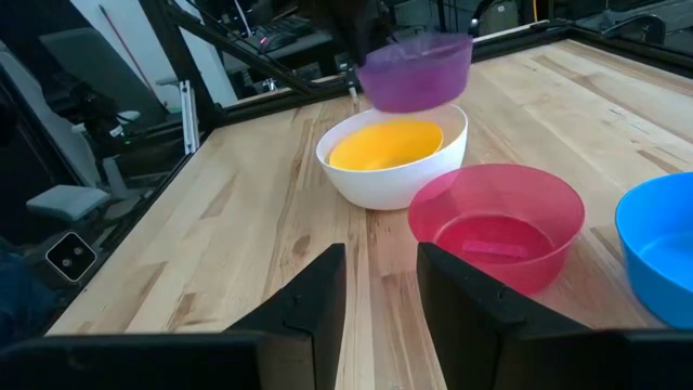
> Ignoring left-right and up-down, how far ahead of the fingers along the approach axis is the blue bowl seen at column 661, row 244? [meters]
0.118
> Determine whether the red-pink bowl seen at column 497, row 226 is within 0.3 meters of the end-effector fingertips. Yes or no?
Yes
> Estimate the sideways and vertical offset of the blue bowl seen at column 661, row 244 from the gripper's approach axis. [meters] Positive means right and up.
[0.202, -0.060]
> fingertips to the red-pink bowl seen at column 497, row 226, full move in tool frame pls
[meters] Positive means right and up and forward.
[0.110, -0.071, 0.170]
